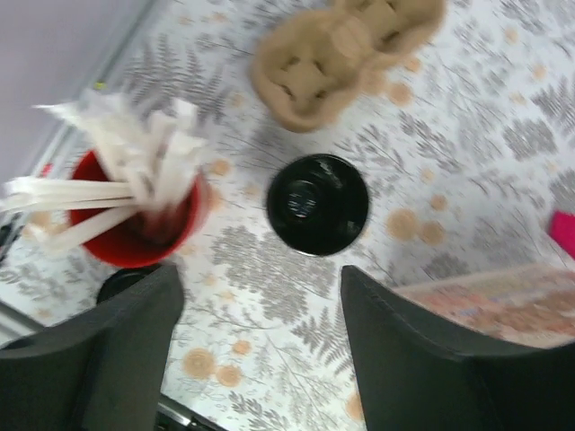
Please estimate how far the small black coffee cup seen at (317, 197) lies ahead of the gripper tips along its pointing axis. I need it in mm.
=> ~190 mm
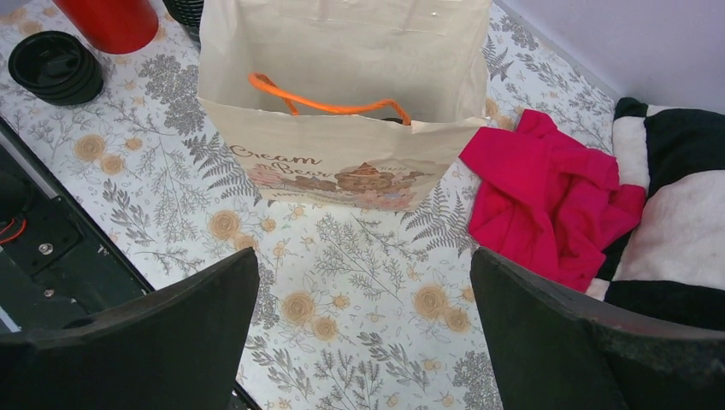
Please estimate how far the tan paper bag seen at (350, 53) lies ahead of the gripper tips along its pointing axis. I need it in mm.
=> ~273 mm
